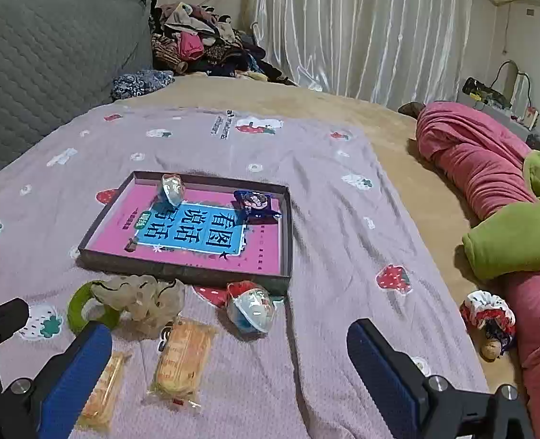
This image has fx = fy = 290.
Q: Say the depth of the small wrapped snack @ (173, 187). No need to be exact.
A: 47 centimeters.
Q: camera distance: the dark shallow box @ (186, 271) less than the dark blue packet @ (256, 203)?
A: Yes.
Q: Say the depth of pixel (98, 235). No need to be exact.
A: 41 centimeters.
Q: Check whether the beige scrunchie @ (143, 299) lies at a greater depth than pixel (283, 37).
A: No.
